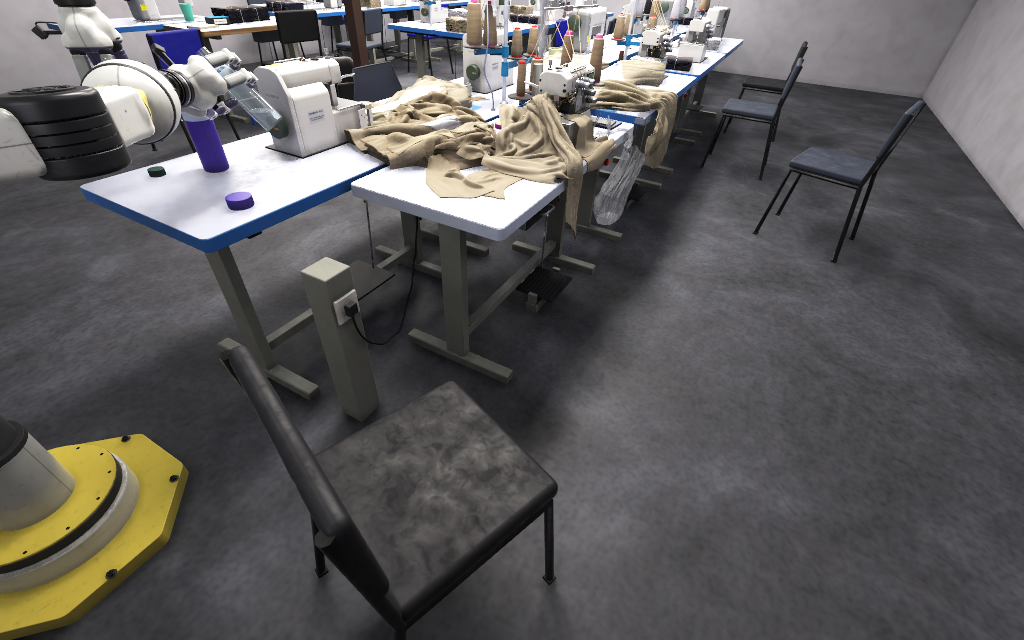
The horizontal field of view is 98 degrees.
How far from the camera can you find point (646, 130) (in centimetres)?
359.1

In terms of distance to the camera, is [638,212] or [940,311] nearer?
[940,311]

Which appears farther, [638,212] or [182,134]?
[182,134]

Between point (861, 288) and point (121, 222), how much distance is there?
4314 millimetres

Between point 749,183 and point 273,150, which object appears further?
point 749,183

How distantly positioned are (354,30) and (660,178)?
2790 mm

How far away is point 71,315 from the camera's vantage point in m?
2.023

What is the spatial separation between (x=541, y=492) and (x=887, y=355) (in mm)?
2006

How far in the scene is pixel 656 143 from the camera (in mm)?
2304

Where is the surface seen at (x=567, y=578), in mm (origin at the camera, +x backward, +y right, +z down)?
(-1248, 155, 721)

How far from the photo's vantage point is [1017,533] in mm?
1404

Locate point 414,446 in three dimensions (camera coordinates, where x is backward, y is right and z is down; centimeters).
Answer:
(-99.2, -21.6, 28.1)

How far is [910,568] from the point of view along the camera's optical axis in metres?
1.308

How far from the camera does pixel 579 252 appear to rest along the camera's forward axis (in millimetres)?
2648

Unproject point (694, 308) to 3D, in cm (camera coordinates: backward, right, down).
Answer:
(-226.0, 92.3, -5.8)

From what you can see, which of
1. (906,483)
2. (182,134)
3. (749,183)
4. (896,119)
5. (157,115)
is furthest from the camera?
(896,119)

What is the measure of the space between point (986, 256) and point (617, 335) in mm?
2653

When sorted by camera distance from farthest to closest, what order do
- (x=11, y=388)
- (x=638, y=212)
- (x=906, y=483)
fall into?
(x=638, y=212)
(x=11, y=388)
(x=906, y=483)

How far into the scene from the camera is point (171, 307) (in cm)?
209.6

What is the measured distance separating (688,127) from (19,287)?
5.382 metres

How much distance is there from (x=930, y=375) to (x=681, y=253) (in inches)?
49.90

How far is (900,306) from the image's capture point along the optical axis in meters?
2.349

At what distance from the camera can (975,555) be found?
1.345 m
